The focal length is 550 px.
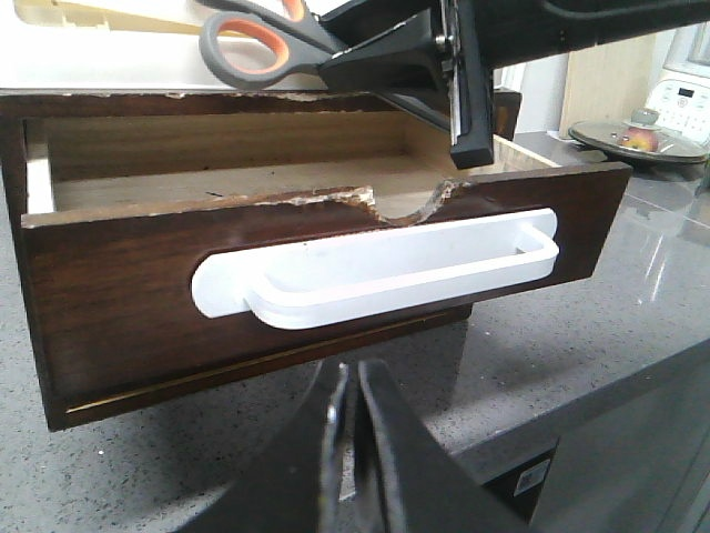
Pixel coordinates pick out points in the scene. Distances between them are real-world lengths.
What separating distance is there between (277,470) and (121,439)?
1.082 feet

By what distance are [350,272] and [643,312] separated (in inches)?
17.38

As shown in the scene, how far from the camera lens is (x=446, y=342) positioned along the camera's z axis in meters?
0.484

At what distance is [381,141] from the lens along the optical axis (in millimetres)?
520

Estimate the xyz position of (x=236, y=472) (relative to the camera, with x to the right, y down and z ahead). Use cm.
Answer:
(-7.3, 14.1, 34.1)

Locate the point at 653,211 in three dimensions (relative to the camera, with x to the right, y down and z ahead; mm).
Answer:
(459, -51, 849)

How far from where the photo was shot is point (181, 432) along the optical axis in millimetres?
364

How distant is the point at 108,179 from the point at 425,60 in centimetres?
25.1

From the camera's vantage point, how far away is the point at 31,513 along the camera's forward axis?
0.993 feet

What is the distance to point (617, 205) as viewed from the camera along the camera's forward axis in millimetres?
332

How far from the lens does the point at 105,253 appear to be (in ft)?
0.680

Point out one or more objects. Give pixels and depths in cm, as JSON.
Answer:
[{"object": "white handle", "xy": [377, 268], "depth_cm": 25.6}, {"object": "pot lid", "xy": [638, 138], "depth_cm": 112.1}, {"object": "scissors", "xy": [250, 38], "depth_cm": 29.6}, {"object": "open drawer", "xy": [123, 301], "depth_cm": 21.9}]

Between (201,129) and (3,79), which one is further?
(201,129)

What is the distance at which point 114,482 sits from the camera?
326 mm

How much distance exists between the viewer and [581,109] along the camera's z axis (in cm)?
130.2

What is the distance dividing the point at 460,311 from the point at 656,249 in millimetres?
364

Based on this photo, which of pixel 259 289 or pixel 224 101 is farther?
pixel 224 101

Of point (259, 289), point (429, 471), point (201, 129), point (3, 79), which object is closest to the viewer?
point (429, 471)
